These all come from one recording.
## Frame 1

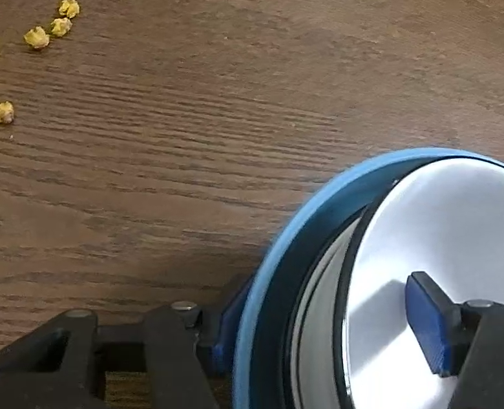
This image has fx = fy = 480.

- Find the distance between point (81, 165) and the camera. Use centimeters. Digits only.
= 19.1
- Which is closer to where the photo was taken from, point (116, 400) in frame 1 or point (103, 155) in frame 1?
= point (116, 400) in frame 1
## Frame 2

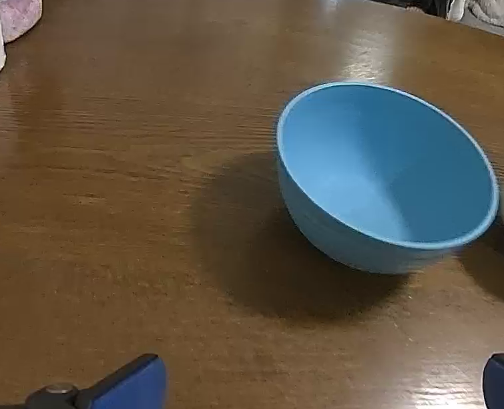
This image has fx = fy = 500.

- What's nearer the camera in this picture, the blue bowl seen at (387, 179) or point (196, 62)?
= blue bowl seen at (387, 179)
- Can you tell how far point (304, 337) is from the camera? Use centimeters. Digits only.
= 29.5
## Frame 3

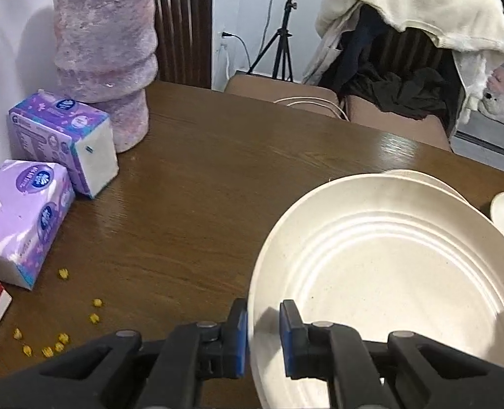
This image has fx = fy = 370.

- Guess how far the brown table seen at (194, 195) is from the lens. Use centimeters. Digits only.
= 47.0
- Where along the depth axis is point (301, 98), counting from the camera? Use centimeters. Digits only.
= 116.0
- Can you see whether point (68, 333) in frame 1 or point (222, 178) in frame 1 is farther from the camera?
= point (222, 178) in frame 1
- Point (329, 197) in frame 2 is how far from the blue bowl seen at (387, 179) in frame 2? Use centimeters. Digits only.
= 5.1
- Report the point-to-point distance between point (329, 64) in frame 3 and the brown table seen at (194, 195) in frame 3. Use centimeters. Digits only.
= 97.0
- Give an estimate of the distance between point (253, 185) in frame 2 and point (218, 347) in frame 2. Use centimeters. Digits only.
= 13.3
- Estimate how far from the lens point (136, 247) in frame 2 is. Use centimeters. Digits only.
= 32.1
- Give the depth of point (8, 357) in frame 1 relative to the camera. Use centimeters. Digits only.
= 8.0
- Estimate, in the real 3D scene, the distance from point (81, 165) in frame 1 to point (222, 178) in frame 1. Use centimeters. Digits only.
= 6.0
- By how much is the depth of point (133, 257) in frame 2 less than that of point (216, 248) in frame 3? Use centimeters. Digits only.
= 10.6
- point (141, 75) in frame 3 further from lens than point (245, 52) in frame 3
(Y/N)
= N
